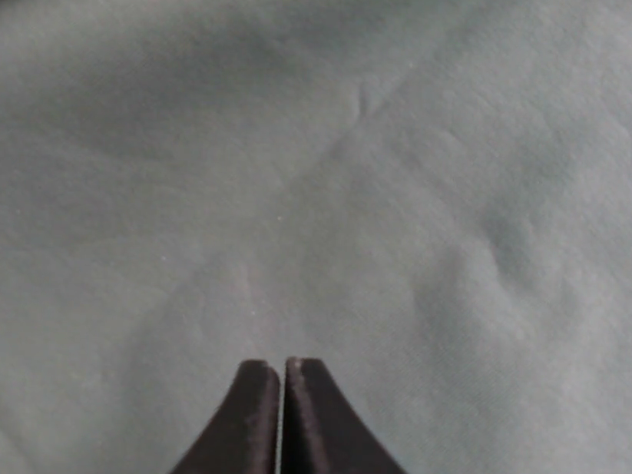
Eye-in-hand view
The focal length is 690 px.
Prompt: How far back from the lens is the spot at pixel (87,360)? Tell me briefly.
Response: Close to 16.4 centimeters.

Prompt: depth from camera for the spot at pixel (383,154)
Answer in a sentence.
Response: The camera is 15.6 centimeters from the spot at pixel (383,154).

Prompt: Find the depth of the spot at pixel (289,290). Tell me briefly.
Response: Approximately 16.1 centimeters.

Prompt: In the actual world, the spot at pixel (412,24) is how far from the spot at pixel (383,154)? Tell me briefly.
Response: Around 2.8 centimeters, point to point.

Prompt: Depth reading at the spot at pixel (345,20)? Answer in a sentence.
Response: That's 14.5 centimeters.

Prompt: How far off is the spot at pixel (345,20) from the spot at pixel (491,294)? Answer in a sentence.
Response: I'd say 6.9 centimeters.

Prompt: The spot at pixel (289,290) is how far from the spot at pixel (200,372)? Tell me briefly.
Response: Just about 3.0 centimeters.

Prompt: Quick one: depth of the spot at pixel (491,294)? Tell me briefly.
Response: 16.1 centimeters from the camera.

